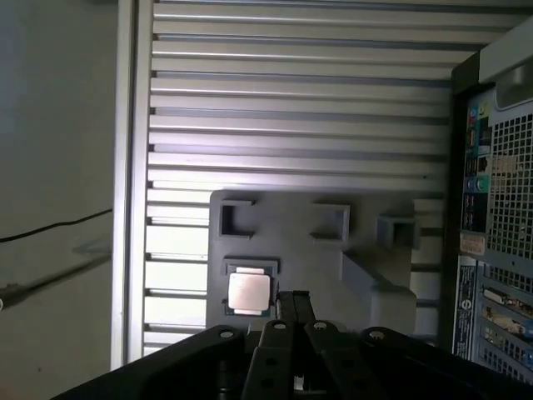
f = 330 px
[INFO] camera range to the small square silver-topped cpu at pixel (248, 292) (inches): 13.3
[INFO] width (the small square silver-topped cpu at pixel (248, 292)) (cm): 4.2
